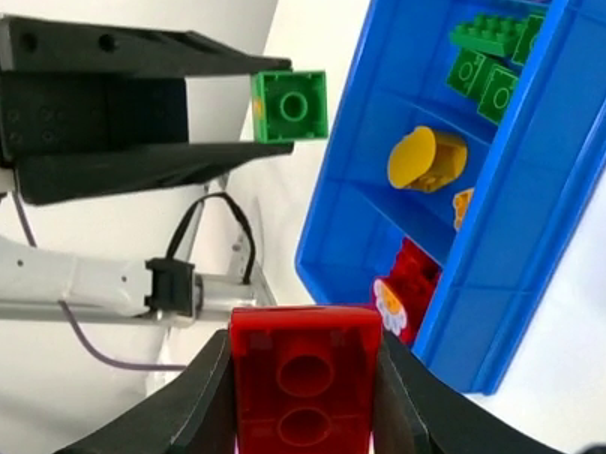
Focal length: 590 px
- which one is more distant the red brick at (x=303, y=409) or point (x=345, y=204)
- point (x=345, y=204)
- What's the camera depth reading for point (x=374, y=116), in mm?
- approx. 493 mm
- Of point (x=98, y=207) and point (x=513, y=195), which lies nearer to the camera?
- point (x=513, y=195)
